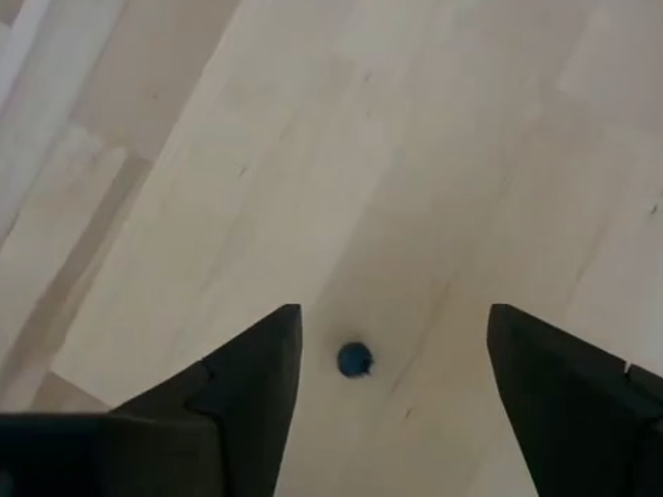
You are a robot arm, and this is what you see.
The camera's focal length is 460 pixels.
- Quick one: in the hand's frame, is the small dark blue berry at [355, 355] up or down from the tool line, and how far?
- 5.4cm down
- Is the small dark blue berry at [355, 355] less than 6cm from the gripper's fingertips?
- No
